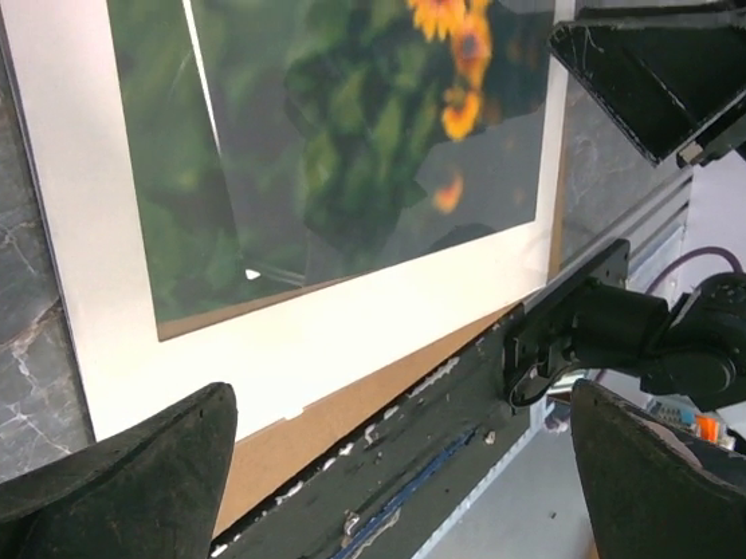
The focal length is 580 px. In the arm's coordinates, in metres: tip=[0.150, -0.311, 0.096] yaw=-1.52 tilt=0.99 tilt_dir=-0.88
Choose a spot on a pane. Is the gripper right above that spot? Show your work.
Pane: pixel (337, 117)
Spot straight below the gripper: (206, 321)
Error right in the picture ≈ 0.064 m
Error up in the picture ≈ 0.066 m
Picture right, in the arm's axes = (cos(yaw), sin(yaw)) = (cos(-1.52), sin(-1.52)) = (0.051, -0.999)
Picture up, in the arm's axes = (-sin(yaw), cos(yaw)) = (0.999, 0.051)
Move = error right * picture right + error up * picture up = 0.064 * (0.051, -0.999) + 0.066 * (0.999, 0.051) = (0.069, -0.061) m
Goal = tip + move = (0.150, -0.311) + (0.069, -0.061) = (0.219, -0.372) m
Distance to move = sqrt(0.069^2 + (-0.061)^2) = 0.092 m
Lined up (within 0.02 m)? 0.092 >= 0.02, so no
